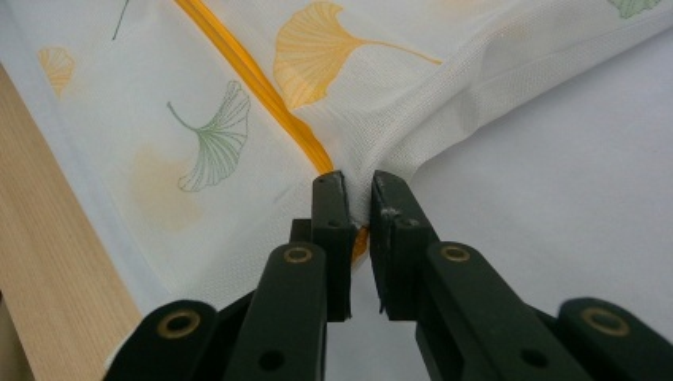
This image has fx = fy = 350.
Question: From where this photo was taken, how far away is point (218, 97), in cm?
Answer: About 18.3 cm from the camera.

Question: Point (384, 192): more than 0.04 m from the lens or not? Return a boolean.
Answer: True

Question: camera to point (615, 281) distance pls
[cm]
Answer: Around 12.1 cm.

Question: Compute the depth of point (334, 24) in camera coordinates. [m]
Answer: Depth: 0.174 m.

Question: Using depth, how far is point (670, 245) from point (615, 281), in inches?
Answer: About 0.9 in.

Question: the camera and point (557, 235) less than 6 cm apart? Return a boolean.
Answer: False

